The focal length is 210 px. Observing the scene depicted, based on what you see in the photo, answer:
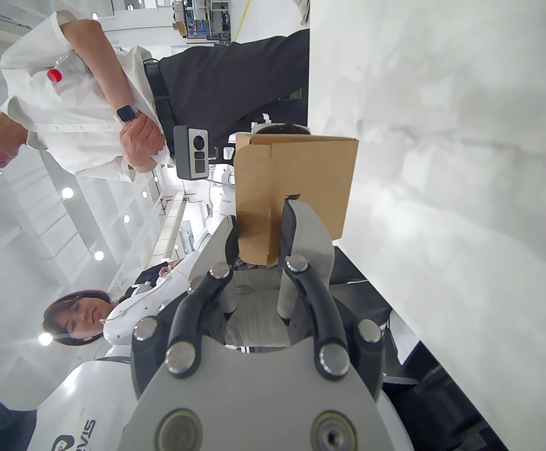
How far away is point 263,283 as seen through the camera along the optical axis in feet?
2.449

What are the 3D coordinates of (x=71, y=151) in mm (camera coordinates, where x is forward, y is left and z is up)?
(539, 544, 182)

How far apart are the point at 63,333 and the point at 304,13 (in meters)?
2.391

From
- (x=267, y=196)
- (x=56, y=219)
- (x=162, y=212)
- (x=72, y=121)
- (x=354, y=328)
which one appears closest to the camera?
(x=354, y=328)

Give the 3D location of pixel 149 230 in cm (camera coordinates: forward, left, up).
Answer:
(539.1, 312.1, -38.1)

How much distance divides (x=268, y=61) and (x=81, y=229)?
523.6cm

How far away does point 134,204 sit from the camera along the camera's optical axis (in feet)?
16.868

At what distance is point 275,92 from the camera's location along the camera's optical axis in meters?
0.616

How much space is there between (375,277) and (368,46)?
41.7 centimetres

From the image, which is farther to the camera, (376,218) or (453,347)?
(376,218)

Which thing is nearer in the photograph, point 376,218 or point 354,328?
point 354,328

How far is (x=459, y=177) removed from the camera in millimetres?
220

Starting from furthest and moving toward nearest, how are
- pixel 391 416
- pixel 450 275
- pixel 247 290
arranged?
1. pixel 247 290
2. pixel 391 416
3. pixel 450 275

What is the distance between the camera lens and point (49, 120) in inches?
19.62

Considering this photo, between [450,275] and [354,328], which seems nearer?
[354,328]

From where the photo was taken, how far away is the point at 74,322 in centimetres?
64.5

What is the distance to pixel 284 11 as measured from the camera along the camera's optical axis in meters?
1.783

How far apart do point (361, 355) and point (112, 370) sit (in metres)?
0.440

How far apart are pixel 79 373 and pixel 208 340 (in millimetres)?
458

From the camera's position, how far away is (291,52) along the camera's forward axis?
56.1cm

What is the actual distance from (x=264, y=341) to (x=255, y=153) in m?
0.704

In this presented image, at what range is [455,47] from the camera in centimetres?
19.0

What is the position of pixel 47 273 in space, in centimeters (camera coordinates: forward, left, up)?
(338.5, 392.9, -103.7)
